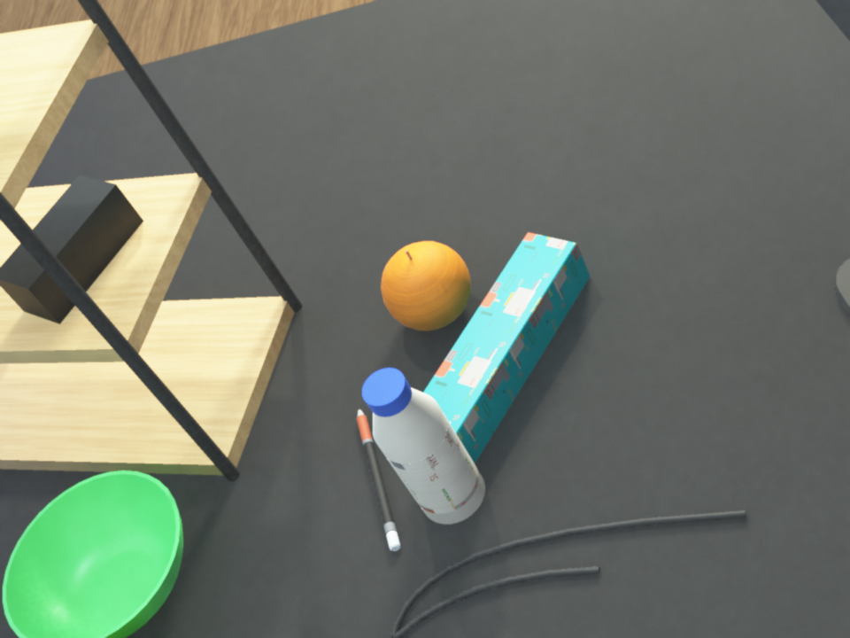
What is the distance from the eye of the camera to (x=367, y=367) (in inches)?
41.17

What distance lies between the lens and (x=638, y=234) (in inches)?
40.57

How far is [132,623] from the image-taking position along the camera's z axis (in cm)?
91.3

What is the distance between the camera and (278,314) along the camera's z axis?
1.099 meters

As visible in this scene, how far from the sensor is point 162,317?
1.149m

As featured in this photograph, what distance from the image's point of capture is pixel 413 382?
40.09 inches

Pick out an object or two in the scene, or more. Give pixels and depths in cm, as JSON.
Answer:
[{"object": "pen", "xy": [378, 482], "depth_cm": 95.9}, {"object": "bottle", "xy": [422, 447], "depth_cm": 85.5}]

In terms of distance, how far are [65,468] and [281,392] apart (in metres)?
0.198

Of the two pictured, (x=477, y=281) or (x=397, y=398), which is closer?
(x=397, y=398)

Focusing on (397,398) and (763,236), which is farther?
(763,236)

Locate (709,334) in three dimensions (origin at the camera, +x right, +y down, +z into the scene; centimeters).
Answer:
(20.7, 1.1, 94.5)

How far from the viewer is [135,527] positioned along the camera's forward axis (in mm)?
1013

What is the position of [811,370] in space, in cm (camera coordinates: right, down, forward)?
(26.6, 3.6, 89.5)

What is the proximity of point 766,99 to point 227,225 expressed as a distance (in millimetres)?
501

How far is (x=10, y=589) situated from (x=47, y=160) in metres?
0.580

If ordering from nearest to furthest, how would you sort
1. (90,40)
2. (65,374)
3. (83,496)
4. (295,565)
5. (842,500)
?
(842,500) < (90,40) < (295,565) < (83,496) < (65,374)

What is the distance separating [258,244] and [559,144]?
0.277m

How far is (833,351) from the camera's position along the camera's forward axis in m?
0.898
